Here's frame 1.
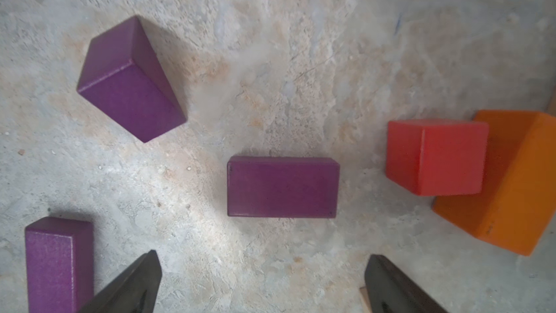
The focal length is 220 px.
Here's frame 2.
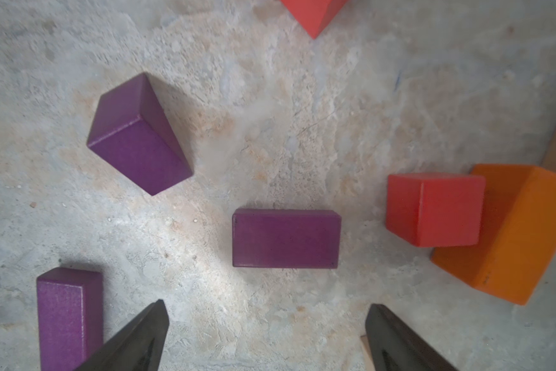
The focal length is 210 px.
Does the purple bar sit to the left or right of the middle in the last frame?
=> left
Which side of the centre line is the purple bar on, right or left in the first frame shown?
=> left
